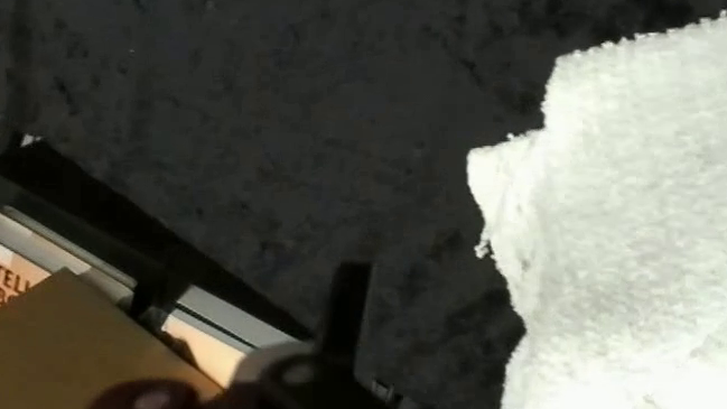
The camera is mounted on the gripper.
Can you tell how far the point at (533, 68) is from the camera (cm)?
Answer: Approximately 25.2 cm.
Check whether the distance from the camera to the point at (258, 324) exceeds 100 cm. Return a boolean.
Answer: False
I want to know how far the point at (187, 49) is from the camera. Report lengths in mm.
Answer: Approximately 297 mm.
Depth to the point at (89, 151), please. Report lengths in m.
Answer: Approximately 0.329 m.
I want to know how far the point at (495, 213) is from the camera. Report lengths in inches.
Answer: Approximately 10.3 in.
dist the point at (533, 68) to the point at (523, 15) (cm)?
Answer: Approximately 1.7 cm.
